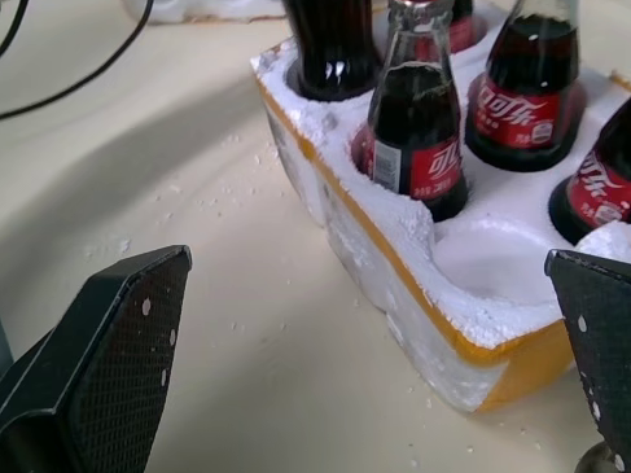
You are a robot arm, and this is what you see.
Calculate the distance from pixel (324, 180) to pixel (483, 22). Measure in centimeters. Answer in JSON. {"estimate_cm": 16.6}
Estimate depth: pixel (112, 465). Measure in centimeters. Answer in JSON. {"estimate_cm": 6.5}
What's the front-to-back distance from pixel (324, 180) to pixel (268, 185), relative to the camera in centimeters? Answer in JSON. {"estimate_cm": 11.1}
